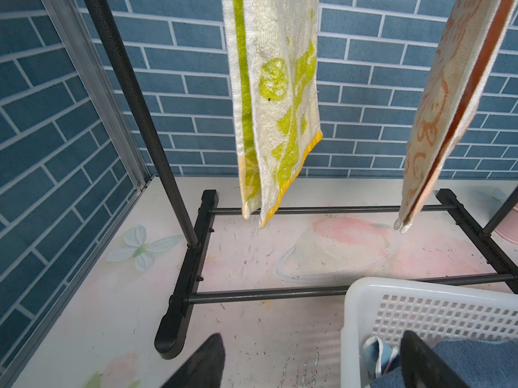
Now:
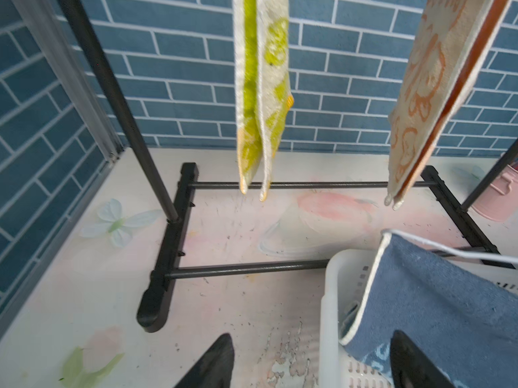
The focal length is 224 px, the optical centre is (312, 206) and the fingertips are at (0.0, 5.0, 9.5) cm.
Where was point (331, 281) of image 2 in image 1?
[351, 312]
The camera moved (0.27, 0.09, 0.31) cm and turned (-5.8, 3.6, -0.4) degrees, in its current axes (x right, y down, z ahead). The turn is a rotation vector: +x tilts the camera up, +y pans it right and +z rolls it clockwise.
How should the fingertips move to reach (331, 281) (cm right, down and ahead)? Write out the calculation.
Match in image 1: (351, 312)
Lens distortion: small
Corrected for the turn = (351, 312) rotated by (5.8, -3.6, 0.4) degrees = (335, 285)
Parallax in x = 335 - 331 = 4 px, too small to triangulate
Depth by eye ≈ 24.3 cm
Right of the camera ≈ 2.1 cm
Down from the camera ≈ 7.6 cm
From the fingertips = (right, down, depth) - fingertips = (2.1, 7.6, 24.3) - (0.0, 5.0, 9.5) = (2.1, 2.6, 14.8) cm
Would closing now pinch that exact spot? no
